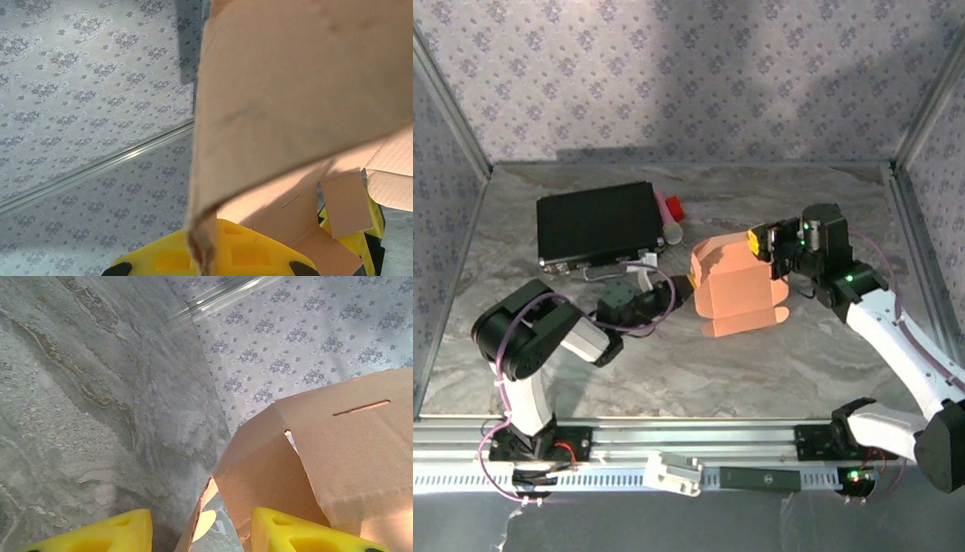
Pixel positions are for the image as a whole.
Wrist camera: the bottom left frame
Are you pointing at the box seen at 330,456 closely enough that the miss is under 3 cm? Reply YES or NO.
NO
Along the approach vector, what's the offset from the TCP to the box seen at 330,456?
9 mm
